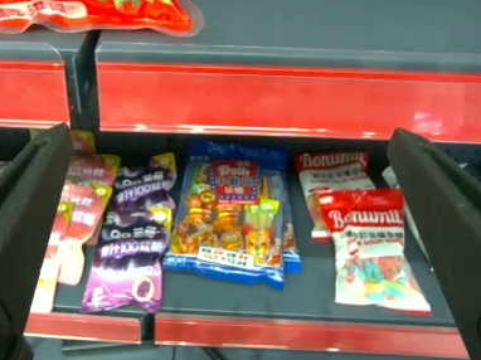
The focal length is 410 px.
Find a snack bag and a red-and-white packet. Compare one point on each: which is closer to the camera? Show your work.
Snack bag: pixel (363, 213), depth ≈ 49.0 cm
Red-and-white packet: pixel (333, 170), depth ≈ 54.4 cm
Compare the depths: 49.0 < 54.4
Closer: snack bag
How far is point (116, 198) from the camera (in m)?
0.518
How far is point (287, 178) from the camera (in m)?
0.549
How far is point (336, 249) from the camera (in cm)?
46.9
